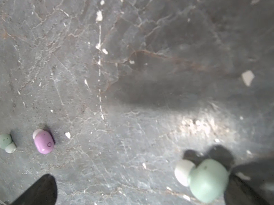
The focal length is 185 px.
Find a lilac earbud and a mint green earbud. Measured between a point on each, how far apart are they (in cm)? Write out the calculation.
Lilac earbud: pixel (44, 142), depth ≈ 18.3 cm
Mint green earbud: pixel (208, 180), depth ≈ 8.8 cm
Gap across the image ≈ 12.9 cm
Depth gap = 18.3 - 8.8 = 9.5 cm
Straight-line distance = sqrt(gap across the image^2 + depth gap^2) = sqrt(12.9^2 + 9.5^2) = 16.0 cm
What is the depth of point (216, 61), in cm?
8.3
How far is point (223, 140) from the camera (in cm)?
9.1
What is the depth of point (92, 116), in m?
0.144
